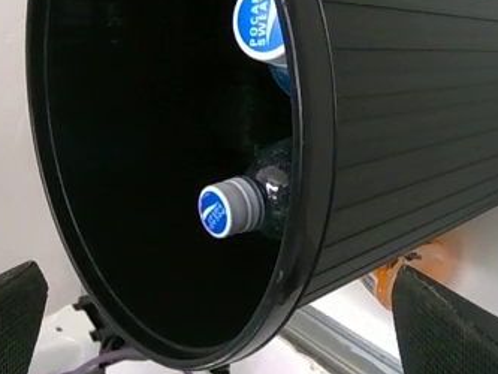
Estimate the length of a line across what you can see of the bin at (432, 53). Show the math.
True size ≈ 27.0 cm
Opposite edges: (28, 33), (471, 216)
Apparent size = sqrt((471 - 28)^2 + (216 - 33)^2) = 479 px
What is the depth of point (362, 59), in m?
0.203
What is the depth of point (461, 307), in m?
0.111
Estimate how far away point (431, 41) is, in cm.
23.8
